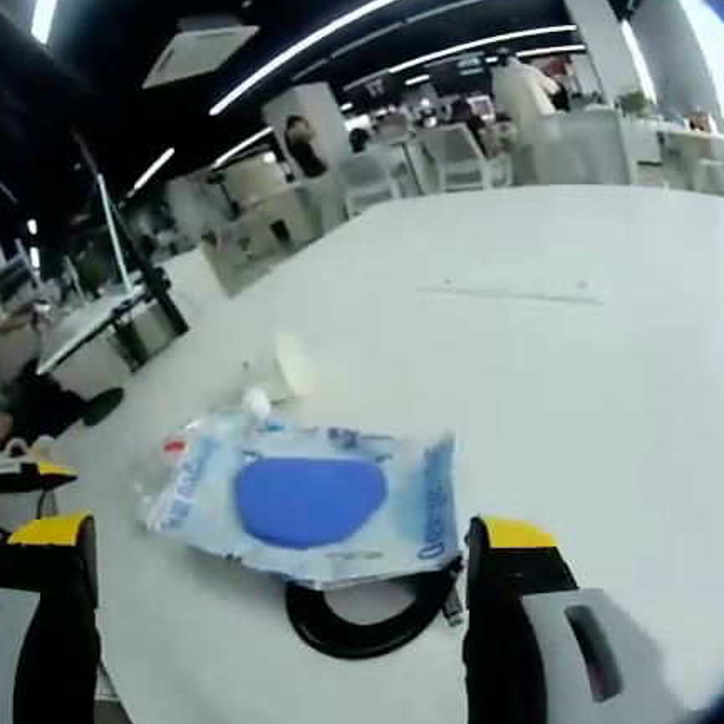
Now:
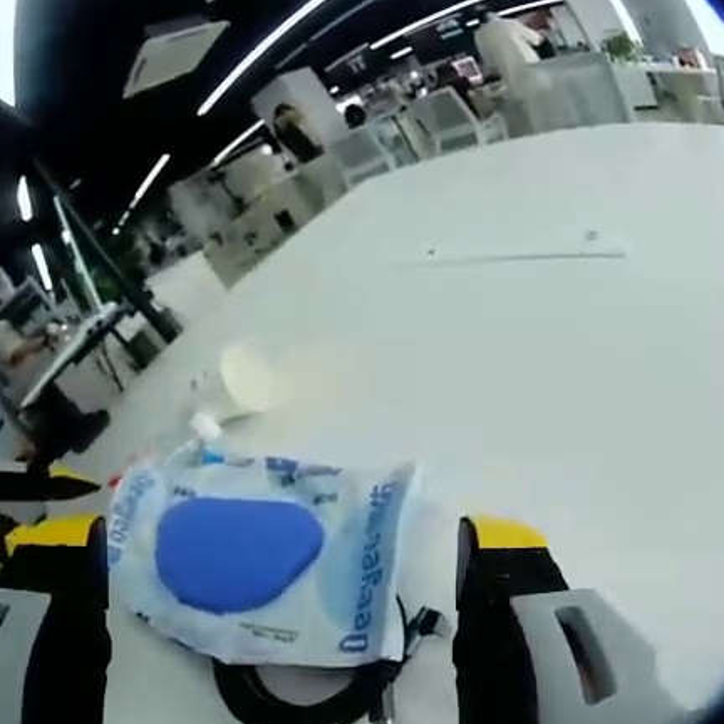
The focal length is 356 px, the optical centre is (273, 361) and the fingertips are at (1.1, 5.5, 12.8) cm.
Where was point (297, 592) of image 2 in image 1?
[373, 526]
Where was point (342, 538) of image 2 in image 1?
[404, 487]
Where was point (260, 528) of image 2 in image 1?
[332, 480]
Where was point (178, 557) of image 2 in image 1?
[258, 504]
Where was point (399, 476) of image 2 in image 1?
[446, 440]
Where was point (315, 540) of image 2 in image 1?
[383, 488]
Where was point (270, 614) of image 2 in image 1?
[354, 543]
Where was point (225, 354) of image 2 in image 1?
[277, 341]
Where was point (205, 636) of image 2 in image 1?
[297, 566]
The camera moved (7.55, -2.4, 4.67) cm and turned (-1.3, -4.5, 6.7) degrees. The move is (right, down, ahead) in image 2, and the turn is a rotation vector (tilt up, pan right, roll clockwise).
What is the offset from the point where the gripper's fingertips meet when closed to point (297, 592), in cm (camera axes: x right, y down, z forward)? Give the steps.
Same point in image 1: (373, 526)
Lens distortion: too large to triangulate
Depth by eye: about 14.3 cm
Right of the camera: about 1.2 cm
Down from the camera: about 11.0 cm
From the fingertips = (right, down, depth) - fingertips = (1.2, 11.0, 14.3) - (1.1, 5.5, 12.8) = (0.1, 5.5, 1.5) cm
Between the fingers? no
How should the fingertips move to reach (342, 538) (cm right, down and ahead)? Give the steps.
Same point in image 1: (404, 487)
Lens distortion: too large to triangulate
Depth by eye: about 15.8 cm
Right of the camera: about 3.4 cm
Down from the camera: about 8.8 cm
From the fingertips = (right, down, depth) - fingertips = (3.4, 8.8, 15.8) - (1.1, 5.5, 12.8) = (2.3, 3.3, 3.0) cm
Between the fingers? no
